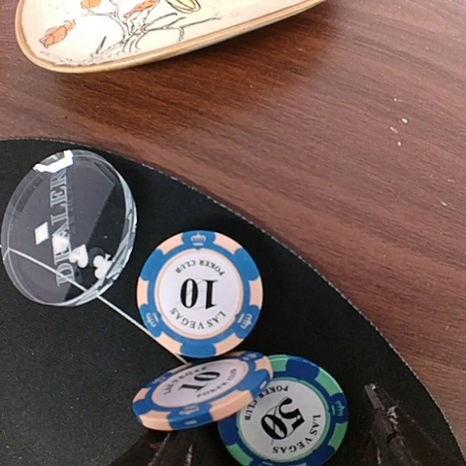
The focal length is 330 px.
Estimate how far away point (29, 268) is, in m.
0.101
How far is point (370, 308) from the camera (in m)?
0.111
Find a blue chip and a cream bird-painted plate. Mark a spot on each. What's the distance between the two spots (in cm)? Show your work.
Blue chip: at (199, 283), depth ≈ 9.8 cm
Cream bird-painted plate: at (67, 36), depth ≈ 12.6 cm
Offset in the image plane ≈ 14.6 cm
Depth offset = 12.6 - 9.8 = 2.8 cm
Distance = sqrt(offset in the image plane^2 + depth offset^2) = sqrt(14.6^2 + 2.8^2) = 14.9 cm
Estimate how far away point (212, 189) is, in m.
0.120
